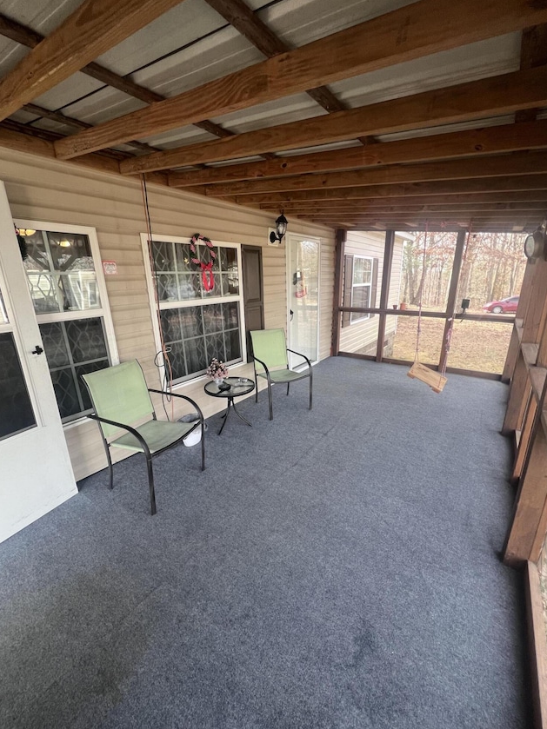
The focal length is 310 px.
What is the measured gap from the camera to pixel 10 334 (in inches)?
80.0

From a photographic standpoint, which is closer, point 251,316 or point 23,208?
point 23,208

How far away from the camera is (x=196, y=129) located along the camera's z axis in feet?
6.34

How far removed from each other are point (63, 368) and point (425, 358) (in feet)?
18.0

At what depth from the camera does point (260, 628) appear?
5.00ft

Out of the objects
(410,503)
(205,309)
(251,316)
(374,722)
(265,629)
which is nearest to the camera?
(374,722)

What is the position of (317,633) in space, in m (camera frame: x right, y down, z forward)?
(0.22, 1.32, 1.50)

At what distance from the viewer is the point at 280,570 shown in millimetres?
1827

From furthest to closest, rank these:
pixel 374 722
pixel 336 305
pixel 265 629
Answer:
pixel 336 305 > pixel 265 629 > pixel 374 722

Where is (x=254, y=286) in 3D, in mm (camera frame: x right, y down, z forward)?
(-254, -1038, 4085)

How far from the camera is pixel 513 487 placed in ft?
8.35

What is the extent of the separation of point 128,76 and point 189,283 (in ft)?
6.41

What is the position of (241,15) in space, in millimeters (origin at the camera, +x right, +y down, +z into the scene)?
(-103, -1117, 987)

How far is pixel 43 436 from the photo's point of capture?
7.30ft

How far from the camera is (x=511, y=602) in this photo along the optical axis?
1643 mm

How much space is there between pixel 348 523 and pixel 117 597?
1.48m

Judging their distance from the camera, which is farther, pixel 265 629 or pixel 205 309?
pixel 205 309

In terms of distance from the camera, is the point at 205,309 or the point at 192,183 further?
the point at 205,309

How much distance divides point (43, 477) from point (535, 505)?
3196mm

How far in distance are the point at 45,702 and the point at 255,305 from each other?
12.2ft

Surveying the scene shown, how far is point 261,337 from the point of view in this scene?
13.5 feet

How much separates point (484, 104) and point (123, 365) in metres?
2.80

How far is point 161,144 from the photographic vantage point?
222cm
